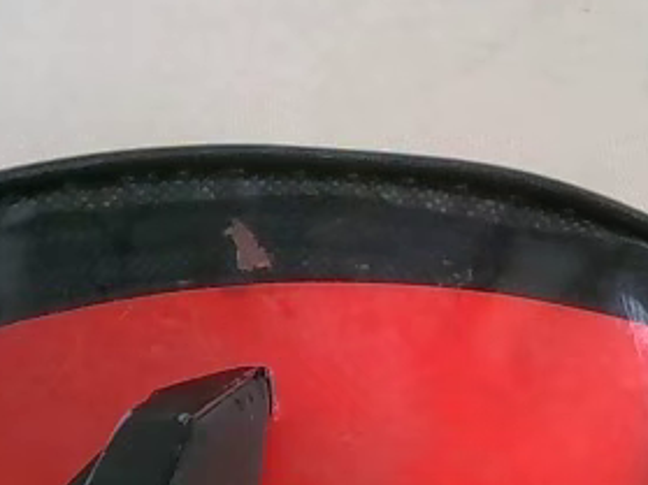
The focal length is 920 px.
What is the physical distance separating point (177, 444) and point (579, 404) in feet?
0.161

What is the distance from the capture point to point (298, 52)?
17.4cm

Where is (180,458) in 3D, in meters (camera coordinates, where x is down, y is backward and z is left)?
(0.018, -0.075, 0.012)

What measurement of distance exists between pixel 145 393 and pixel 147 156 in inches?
1.25

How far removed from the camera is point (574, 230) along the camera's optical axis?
113 millimetres

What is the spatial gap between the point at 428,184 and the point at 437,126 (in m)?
0.042

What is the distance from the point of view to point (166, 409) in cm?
8.8

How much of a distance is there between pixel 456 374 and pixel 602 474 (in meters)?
0.021

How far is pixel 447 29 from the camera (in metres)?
0.175

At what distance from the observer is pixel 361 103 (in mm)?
163

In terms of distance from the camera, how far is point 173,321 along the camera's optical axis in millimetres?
116

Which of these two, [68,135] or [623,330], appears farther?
[68,135]

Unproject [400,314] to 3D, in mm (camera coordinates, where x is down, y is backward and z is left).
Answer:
(9, -113, -9)

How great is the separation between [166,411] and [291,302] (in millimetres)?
32

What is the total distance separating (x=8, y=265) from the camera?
119mm

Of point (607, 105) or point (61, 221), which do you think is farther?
point (607, 105)

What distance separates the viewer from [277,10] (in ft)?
0.597

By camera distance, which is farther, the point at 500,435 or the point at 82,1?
the point at 82,1

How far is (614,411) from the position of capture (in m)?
0.102

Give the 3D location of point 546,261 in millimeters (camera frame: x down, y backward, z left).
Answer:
(2, -113, -28)
